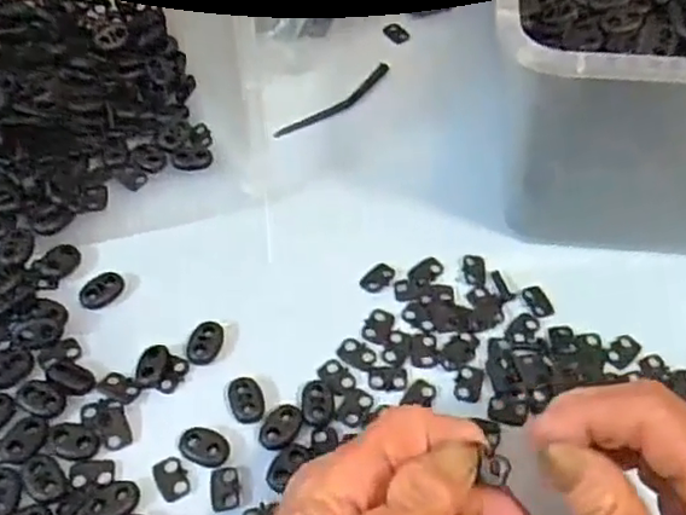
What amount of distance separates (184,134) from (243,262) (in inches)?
3.52

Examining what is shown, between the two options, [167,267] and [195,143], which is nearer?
[167,267]

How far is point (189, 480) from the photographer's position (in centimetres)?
31.7

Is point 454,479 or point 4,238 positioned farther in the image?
point 4,238

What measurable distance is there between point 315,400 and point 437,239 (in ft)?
0.36

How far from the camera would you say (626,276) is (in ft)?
1.25

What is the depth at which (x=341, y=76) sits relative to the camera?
45.8 centimetres

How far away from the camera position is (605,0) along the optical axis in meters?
0.38

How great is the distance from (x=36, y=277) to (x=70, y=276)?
1.5cm

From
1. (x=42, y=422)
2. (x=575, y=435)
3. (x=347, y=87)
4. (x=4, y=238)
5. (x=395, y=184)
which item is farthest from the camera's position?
(x=347, y=87)

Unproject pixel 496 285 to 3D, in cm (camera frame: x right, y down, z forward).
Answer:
(7.9, 1.5, 37.4)

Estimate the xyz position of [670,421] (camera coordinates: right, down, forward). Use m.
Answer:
(0.105, 0.053, 0.232)

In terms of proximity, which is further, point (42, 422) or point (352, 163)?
point (352, 163)

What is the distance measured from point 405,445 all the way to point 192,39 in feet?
0.95

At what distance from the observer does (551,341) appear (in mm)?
355

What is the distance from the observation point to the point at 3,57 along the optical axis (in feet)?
1.34

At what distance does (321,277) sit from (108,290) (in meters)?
0.10

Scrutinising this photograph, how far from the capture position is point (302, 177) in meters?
0.41

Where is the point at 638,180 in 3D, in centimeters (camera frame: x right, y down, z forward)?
(16.0, -4.2, 39.3)

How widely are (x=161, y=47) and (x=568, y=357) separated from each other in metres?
0.29

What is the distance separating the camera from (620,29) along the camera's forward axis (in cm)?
36.2

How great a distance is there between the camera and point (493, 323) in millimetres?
361

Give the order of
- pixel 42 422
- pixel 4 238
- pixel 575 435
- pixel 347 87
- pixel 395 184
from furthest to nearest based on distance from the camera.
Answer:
pixel 347 87, pixel 395 184, pixel 4 238, pixel 42 422, pixel 575 435
